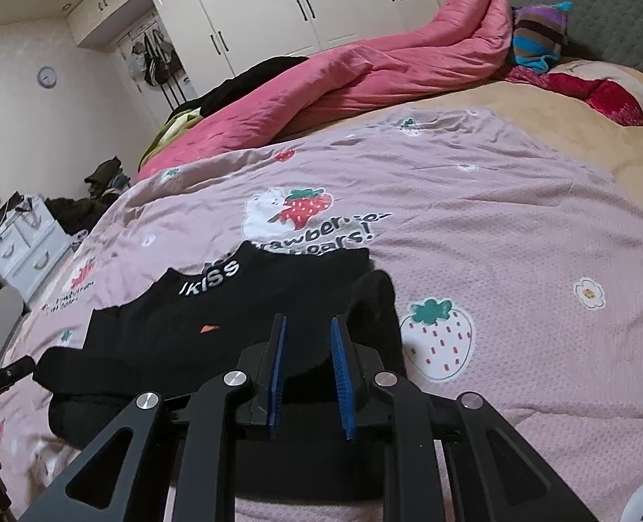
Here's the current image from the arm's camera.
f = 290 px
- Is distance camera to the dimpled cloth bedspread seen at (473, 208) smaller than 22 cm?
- No
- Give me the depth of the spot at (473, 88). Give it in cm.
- It's about 73 cm away.
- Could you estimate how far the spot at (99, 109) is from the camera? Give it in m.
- Estimated at 1.94 m.
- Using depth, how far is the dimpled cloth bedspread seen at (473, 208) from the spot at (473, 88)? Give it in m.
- It comes to 0.77 m.
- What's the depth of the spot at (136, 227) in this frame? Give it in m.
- About 0.57 m.
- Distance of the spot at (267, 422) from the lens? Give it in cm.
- The depth is 6 cm.
